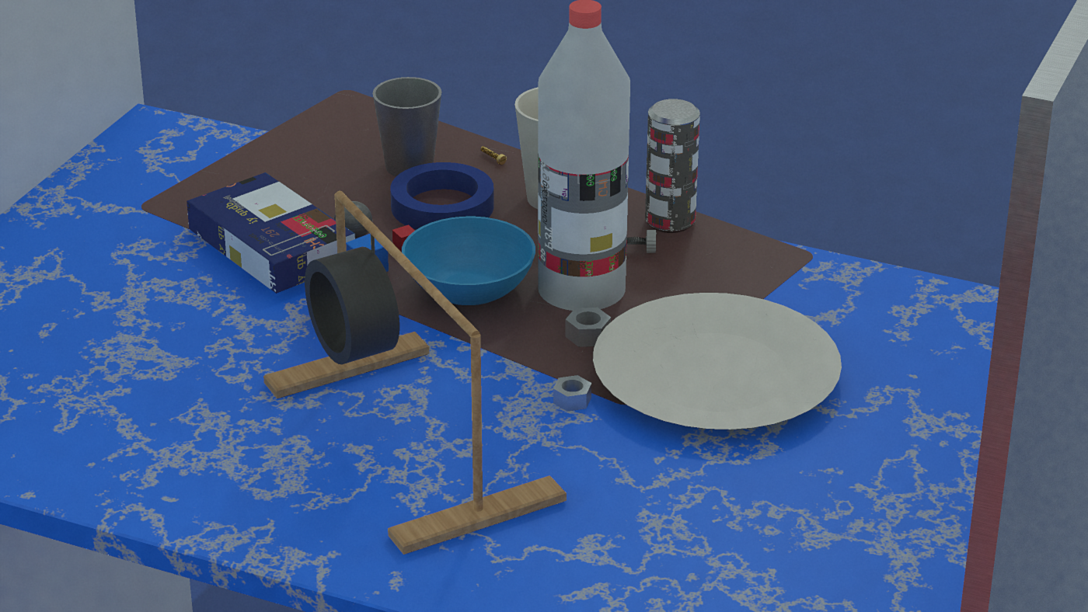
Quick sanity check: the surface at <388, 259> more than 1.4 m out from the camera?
yes
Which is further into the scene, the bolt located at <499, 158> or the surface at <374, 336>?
Looks like the bolt located at <499, 158>.
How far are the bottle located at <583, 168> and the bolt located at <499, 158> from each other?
Roughly 0.35 m.
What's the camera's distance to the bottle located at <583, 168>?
I'd estimate 2.32 m.
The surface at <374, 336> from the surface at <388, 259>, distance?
Around 0.31 m, point to point.
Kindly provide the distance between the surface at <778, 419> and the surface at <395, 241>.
Straight line: 0.50 m.
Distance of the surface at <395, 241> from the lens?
Around 2.51 m.
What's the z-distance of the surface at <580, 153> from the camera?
Estimated at 2.32 m.
